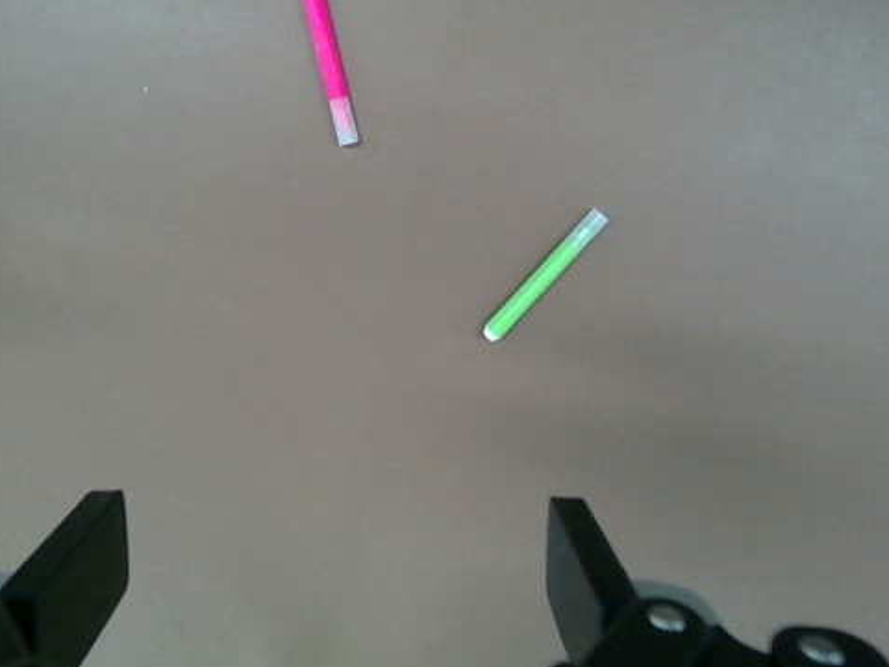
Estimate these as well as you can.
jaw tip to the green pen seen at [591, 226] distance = 16.8 inches.
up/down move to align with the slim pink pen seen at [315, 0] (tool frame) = Up 8.0 inches.
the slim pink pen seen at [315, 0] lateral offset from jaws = Left 1.7 inches.
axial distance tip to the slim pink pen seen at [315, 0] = 15.6 inches.
